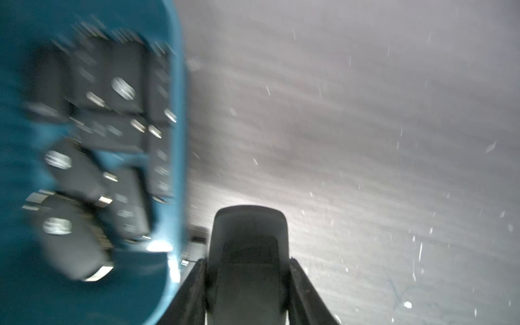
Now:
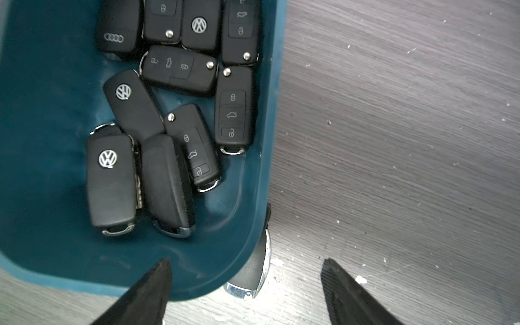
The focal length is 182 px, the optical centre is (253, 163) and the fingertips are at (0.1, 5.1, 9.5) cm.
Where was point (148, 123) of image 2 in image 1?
[92, 185]
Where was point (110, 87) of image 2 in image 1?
[47, 156]
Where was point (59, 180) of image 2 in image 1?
[16, 248]
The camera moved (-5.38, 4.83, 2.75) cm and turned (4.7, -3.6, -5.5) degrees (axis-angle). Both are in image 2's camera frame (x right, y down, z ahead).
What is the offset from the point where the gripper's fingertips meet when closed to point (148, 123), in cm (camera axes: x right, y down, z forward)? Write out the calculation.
Same point in image 1: (92, 185)
Lens distortion: small
With the camera's turn undone = (92, 185) rotated by (-4.7, 3.6, 5.5) degrees = (108, 184)
Shift in y = 184 - 123 = 61 px
Pixels from centre = 184 - 163 = 21 px
Depth = (focal length × move down - pixels from centre × move ahead) / shift = (182 × 4.83 - 21 × 2.75) / 61 = (879.06 - 57.75) / 61 = 821.31 / 61 = 13.5 cm
Right of the camera ≈ -7.8 cm
Down from the camera ≈ -2.8 cm
From the fingertips = (right, down, depth) - fingertips = (-7.8, -2.8, 13.5) - (0.1, 5.1, 9.5) = (-7.9, -7.9, 4.0) cm
Would closing now pinch that exact spot? no
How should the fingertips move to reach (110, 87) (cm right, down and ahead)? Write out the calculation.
Same point in image 1: (47, 156)
Lens distortion: small
With the camera's turn undone = (47, 156) rotated by (-4.7, 3.6, 5.5) degrees = (73, 153)
Shift in y = 153 - 87 = 66 px
Pixels from centre = 153 - 163 = -10 px
Depth = (focal length × move down - pixels from centre × move ahead) / shift = (182 × 4.83 - (-10) × 2.75) / 66 = (879.06 - (-27.5)) / 66 = 906.56 / 66 = 13.7 cm
Right of the camera ≈ -10.7 cm
Down from the camera ≈ -5.3 cm
From the fingertips = (right, down, depth) - fingertips = (-10.7, -5.3, 13.7) - (0.1, 5.1, 9.5) = (-10.8, -10.4, 4.2) cm
Would closing now pinch that exact spot? no
